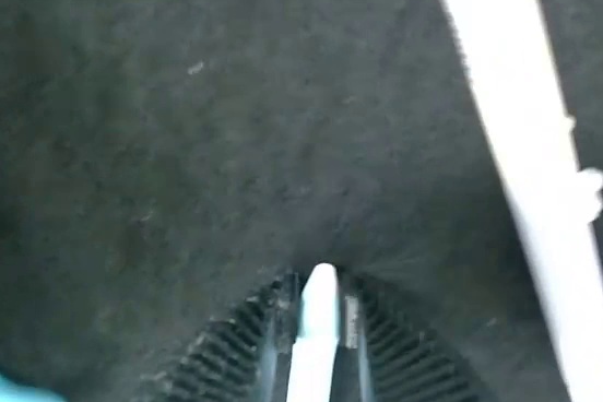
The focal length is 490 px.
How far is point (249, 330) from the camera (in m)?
0.105
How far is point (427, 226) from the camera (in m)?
0.113
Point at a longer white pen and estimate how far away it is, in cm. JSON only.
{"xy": [314, 350], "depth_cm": 12.6}
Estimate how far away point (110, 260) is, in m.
0.124
